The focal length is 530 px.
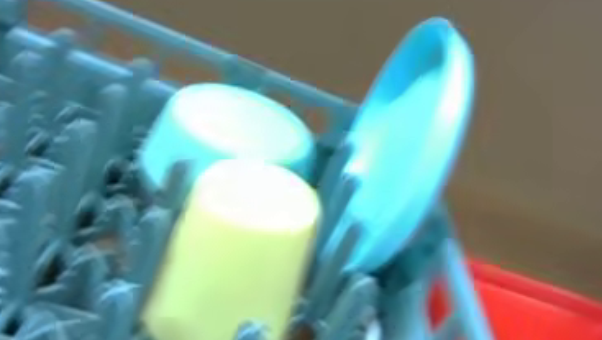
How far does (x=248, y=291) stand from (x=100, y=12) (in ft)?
0.90

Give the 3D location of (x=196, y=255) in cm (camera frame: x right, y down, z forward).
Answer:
(-4.6, 3.8, 23.7)

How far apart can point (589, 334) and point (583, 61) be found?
0.995 ft

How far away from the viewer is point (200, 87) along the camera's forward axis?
36.5 centimetres

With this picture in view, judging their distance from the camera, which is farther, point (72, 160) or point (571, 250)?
point (571, 250)

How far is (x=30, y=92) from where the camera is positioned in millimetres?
358

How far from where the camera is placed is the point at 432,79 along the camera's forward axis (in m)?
0.36

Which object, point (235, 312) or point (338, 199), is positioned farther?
point (338, 199)

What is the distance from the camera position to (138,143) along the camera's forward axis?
425 mm

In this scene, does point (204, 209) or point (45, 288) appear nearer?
point (204, 209)

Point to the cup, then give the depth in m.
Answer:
(232, 261), 0.231 m

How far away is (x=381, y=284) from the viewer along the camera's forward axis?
355mm

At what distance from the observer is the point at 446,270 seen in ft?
0.97

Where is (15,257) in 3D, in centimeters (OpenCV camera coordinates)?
(-13.0, 4.0, 25.2)

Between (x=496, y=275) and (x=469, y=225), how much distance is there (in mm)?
107

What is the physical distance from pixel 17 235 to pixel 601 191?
2.146 feet

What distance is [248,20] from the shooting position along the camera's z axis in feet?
1.91

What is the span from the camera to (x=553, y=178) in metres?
0.65
